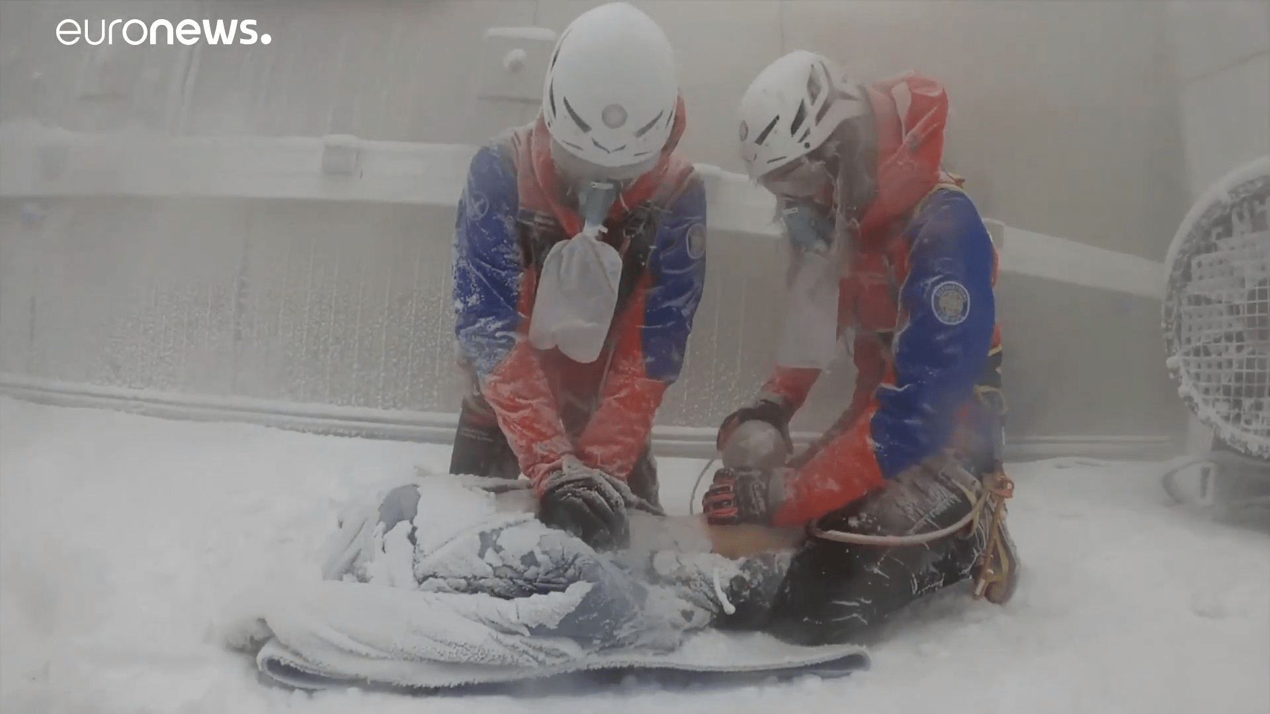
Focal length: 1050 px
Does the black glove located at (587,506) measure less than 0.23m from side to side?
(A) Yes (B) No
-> (A) Yes
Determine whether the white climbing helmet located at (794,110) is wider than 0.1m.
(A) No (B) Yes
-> (B) Yes
